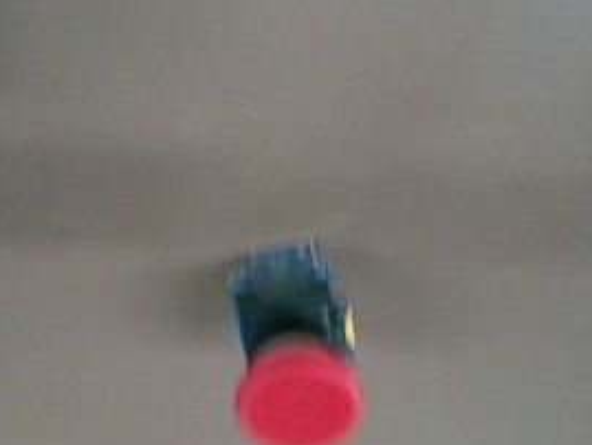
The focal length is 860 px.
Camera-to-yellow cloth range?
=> no yellow cloth in this image
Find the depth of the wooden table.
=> no wooden table in view
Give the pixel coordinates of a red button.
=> (293, 386)
